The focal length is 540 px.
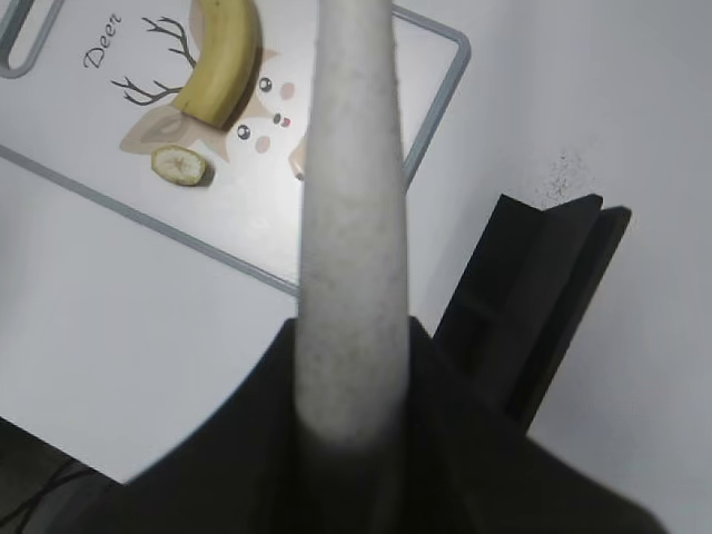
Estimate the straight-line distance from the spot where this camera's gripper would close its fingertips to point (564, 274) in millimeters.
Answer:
176

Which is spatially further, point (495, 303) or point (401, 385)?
point (495, 303)

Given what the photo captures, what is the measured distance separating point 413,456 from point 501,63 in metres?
0.355

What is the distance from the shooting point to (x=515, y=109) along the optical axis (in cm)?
38.8

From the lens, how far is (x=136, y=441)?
419 millimetres

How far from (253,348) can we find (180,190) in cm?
13.0

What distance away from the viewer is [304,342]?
88mm

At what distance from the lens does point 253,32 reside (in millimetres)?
383

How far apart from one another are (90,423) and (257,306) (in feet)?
0.524

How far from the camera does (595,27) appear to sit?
38.1cm

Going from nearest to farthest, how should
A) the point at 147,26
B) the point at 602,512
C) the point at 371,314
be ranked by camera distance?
the point at 602,512, the point at 371,314, the point at 147,26

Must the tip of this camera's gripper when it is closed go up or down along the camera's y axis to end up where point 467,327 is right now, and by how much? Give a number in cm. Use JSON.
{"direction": "down", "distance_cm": 3.3}

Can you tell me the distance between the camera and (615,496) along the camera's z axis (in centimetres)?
6.1

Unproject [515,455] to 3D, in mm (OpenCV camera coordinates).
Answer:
(20, 27, 70)

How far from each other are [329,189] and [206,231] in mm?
343

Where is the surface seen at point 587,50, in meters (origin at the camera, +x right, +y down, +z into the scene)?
(0.159, -0.136, 0.382)

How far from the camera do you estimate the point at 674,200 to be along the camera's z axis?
376mm

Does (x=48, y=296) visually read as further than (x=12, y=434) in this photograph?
No

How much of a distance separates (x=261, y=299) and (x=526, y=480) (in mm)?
356

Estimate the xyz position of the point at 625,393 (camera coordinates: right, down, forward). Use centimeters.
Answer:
(18.4, 10.2, 37.9)

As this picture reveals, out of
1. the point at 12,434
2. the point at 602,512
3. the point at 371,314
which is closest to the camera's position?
the point at 602,512

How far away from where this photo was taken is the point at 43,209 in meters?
0.427

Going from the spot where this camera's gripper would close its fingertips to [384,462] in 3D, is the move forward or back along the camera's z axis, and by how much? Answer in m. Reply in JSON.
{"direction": "back", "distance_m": 0.036}

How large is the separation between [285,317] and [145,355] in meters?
0.113

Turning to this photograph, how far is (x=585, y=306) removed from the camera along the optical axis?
265 millimetres

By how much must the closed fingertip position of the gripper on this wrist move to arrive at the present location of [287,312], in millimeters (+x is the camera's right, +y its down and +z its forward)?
(-51, 24, 285)

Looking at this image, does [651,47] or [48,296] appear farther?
[48,296]
